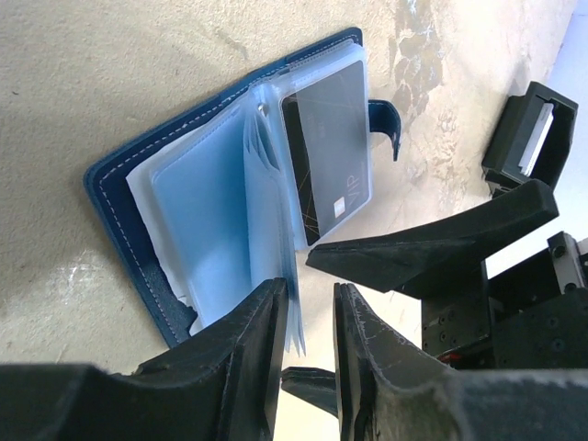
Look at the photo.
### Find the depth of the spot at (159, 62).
About 5.3 inches.

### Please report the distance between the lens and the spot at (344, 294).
I'd estimate 4.8 inches.

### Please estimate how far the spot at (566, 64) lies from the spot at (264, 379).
roughly 33.1 inches

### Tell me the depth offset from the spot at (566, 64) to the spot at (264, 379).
-22.8 inches.

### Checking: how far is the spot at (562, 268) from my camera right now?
6.5 inches.

